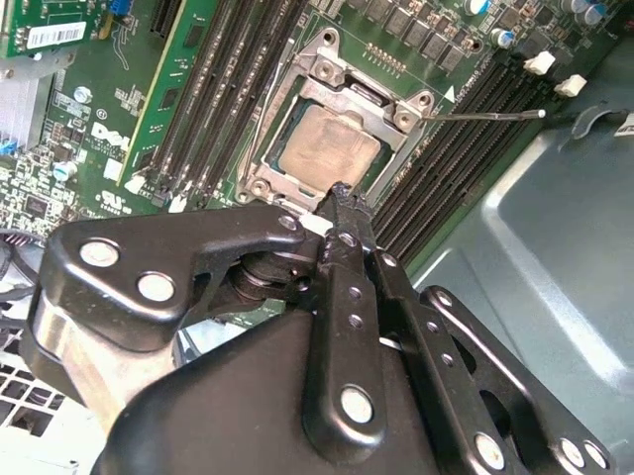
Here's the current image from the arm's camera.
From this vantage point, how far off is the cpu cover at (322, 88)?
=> 185 millimeters
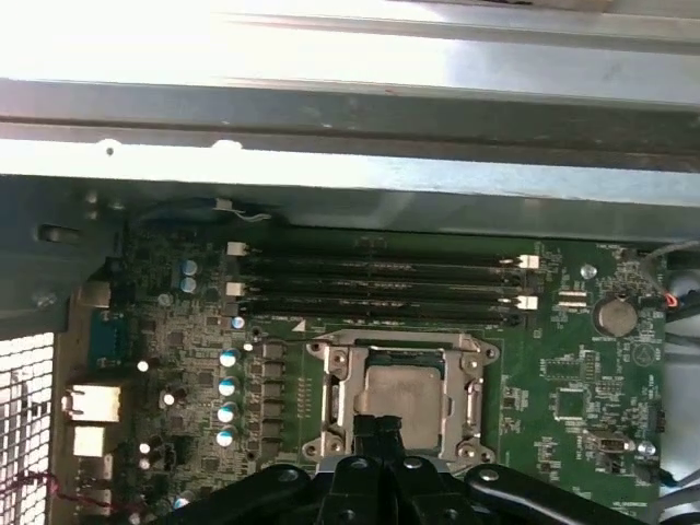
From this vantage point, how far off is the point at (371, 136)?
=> 84 millimeters
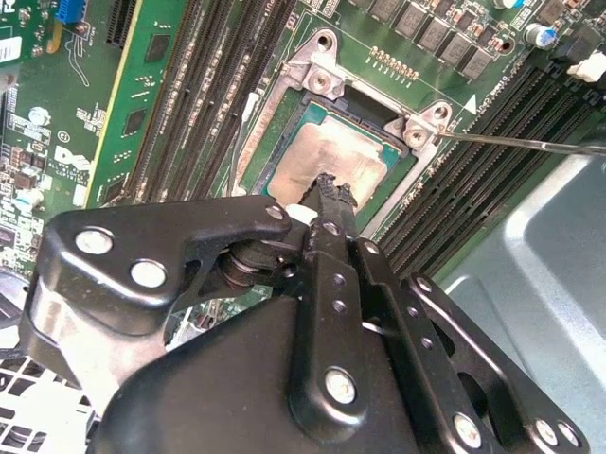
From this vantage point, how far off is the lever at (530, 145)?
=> 114 millimeters
